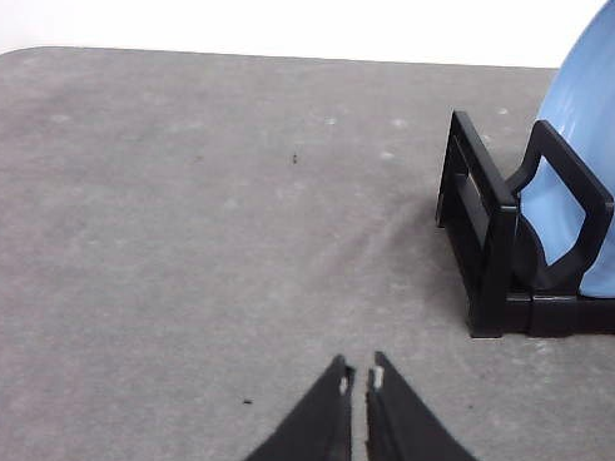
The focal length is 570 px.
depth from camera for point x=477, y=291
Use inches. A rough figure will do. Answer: 11
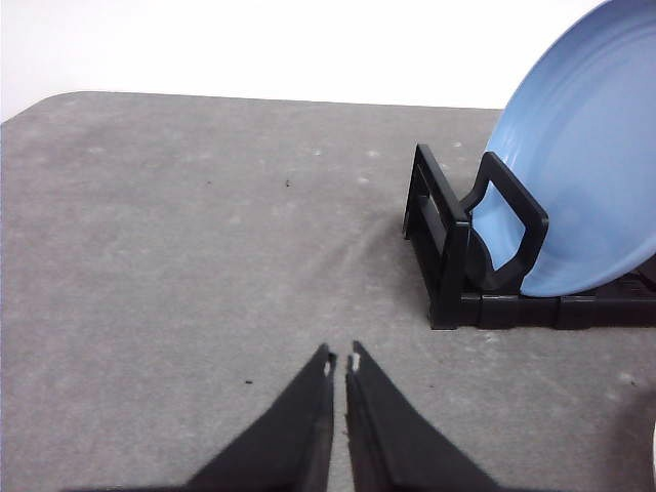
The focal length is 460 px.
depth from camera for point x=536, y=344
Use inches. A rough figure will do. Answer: 12
